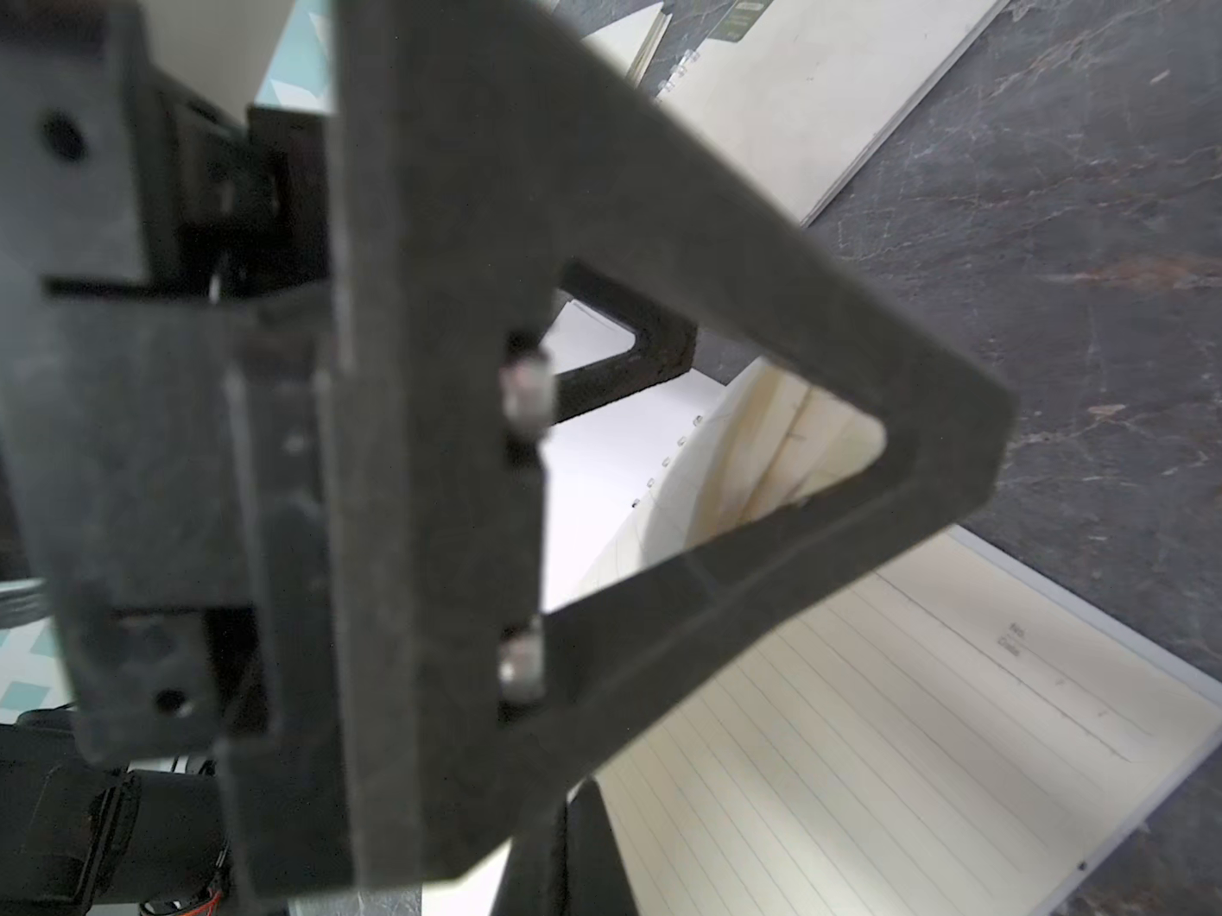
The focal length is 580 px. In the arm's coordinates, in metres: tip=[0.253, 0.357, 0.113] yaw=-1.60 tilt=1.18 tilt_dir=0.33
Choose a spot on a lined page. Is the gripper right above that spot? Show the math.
Lined page: at (864, 811)
Spot straight below the gripper: (806, 870)
Gap right in the picture: about 0.019 m
Gap up in the picture: about 0.013 m
Picture right, in the arm's axes = (cos(yaw), sin(yaw)) = (cos(-1.60), sin(-1.60)) = (-0.029, -1.000)
Picture up, in the arm's axes = (-sin(yaw), cos(yaw)) = (1.000, -0.029)
Move = gap right * picture right + gap up * picture up = 0.019 * (-0.029, -1.000) + 0.013 * (1.000, -0.029) = (0.012, -0.019) m
New position = tip + move = (0.253, 0.357) + (0.012, -0.019) = (0.265, 0.338) m
Length of the move = sqrt(0.012^2 + (-0.019)^2) = 0.022 m
Lined up (within 0.02 m)? 0.022 >= 0.02, so no
